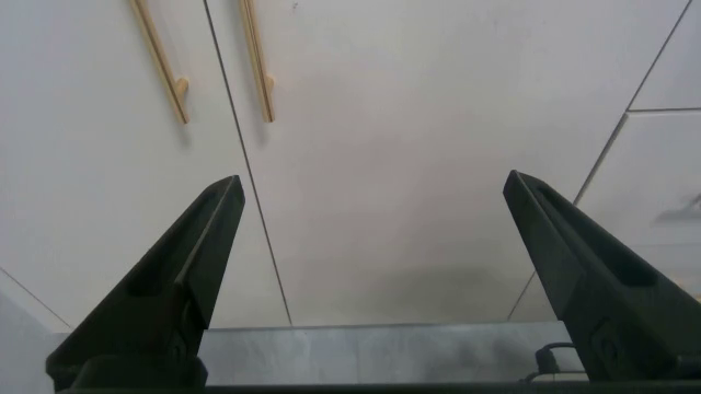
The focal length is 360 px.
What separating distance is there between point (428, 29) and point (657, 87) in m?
0.219

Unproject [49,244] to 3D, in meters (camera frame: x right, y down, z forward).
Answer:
(-0.388, 0.054, 0.465)

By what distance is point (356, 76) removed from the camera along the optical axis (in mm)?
301

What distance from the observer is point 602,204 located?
0.418 meters

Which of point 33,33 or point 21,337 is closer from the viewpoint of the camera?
point 33,33

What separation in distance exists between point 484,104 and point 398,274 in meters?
0.281

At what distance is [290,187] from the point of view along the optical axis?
0.394 meters

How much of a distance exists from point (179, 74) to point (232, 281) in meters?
0.327

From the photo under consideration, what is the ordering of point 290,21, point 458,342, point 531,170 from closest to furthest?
point 290,21, point 531,170, point 458,342

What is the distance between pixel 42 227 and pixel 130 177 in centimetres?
16.6

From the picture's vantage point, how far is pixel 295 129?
13.37 inches

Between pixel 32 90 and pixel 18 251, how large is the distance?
0.933 feet

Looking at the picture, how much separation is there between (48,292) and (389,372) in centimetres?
59.1

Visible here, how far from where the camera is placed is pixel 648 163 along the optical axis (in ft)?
1.227

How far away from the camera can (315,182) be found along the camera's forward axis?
15.31 inches

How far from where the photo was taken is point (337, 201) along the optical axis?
41.2 centimetres

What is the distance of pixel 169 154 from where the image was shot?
36.1 cm

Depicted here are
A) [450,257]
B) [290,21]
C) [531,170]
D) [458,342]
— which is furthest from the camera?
[458,342]

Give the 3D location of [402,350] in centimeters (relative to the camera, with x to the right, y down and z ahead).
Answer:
(11.2, 29.7, 71.8)

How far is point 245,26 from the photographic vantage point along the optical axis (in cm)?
26.6

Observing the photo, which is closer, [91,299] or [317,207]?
[317,207]

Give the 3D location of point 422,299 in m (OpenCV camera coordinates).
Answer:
(0.121, 0.154, 0.573)

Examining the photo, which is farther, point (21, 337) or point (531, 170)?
point (21, 337)
